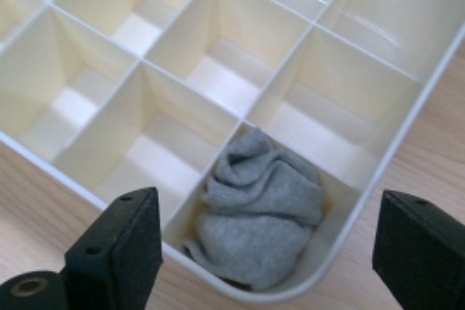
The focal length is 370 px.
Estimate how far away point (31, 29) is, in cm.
18.2
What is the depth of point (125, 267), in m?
0.07
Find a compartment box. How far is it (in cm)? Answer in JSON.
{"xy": [112, 73], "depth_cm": 21.5}
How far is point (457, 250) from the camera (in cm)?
6.9
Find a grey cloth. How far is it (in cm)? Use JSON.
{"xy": [261, 197], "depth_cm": 16.9}
